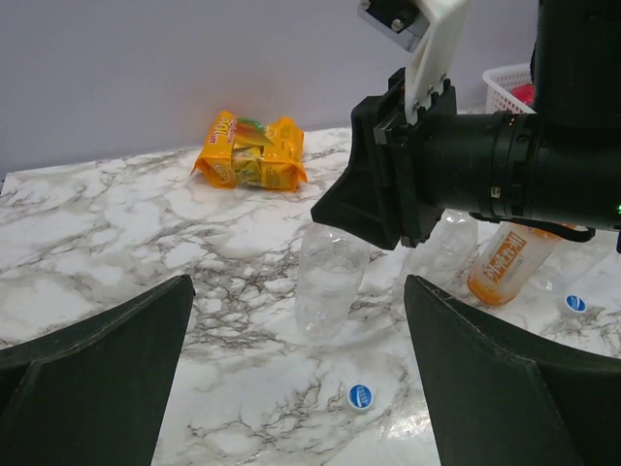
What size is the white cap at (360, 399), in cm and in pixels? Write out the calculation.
Physical size ≈ 2.8 cm
Opposite edges: (347, 399), (373, 399)
Apparent size = 373 − 347 = 26 px
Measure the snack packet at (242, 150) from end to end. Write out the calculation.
Physical size ≈ 15.8 cm
Opposite edges: (203, 149), (300, 153)
Apparent size = √((300 − 203)² + (153 − 149)²) = 97 px
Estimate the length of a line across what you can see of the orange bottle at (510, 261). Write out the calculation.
Physical size ≈ 5.8 cm
Opposite edges: (489, 244), (529, 276)
Apparent size = √((529 − 489)² + (276 − 244)²) = 51 px
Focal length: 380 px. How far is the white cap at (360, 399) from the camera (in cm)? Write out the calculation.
Distance from the camera = focal length × physical size ÷ apparent size = 380 × 2.8 ÷ 26 = 40.9 cm
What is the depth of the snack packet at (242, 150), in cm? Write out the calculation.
Distance from the camera = focal length × physical size ÷ apparent size = 380 × 15.8 ÷ 97 = 61.9 cm
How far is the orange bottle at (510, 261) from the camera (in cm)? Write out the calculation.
Distance from the camera = focal length × physical size ÷ apparent size = 380 × 5.8 ÷ 51 = 43.2 cm
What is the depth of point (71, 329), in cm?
9.3
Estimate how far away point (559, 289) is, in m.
0.540
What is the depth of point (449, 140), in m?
0.207
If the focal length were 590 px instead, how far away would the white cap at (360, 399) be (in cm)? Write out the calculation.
Distance from the camera = focal length × physical size ÷ apparent size = 590 × 2.8 ÷ 26 = 63.5 cm
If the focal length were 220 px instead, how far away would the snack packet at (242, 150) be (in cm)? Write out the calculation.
Distance from the camera = focal length × physical size ÷ apparent size = 220 × 15.8 ÷ 97 = 35.8 cm
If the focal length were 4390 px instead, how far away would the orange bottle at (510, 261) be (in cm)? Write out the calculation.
Distance from the camera = focal length × physical size ÷ apparent size = 4390 × 5.8 ÷ 51 = 499.3 cm
